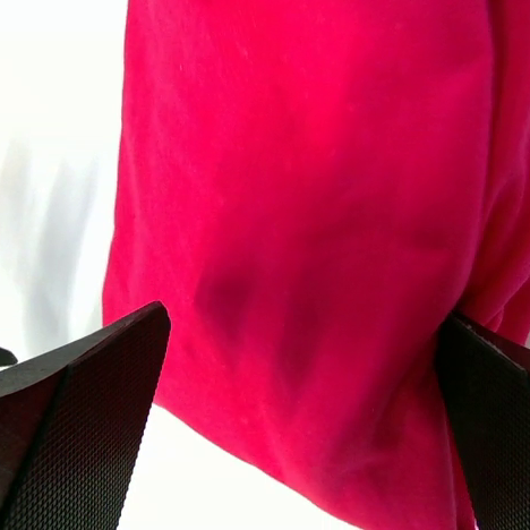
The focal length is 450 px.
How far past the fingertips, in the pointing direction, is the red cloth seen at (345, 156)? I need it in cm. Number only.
1.7

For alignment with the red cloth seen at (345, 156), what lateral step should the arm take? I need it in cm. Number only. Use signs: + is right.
1.4

